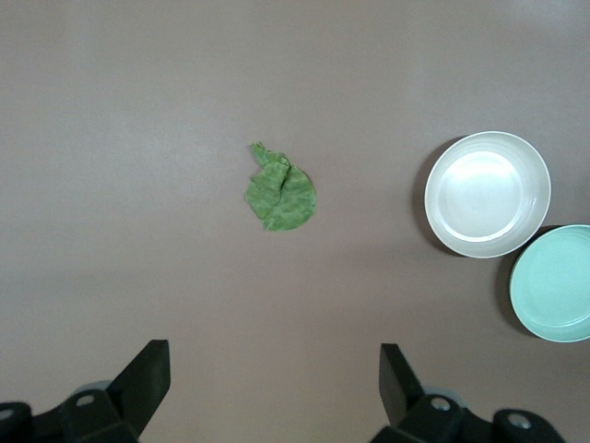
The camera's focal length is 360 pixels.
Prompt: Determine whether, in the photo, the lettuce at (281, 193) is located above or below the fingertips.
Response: Above.

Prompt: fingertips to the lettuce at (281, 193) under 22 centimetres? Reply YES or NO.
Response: NO.

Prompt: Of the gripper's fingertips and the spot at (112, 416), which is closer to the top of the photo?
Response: The gripper's fingertips.

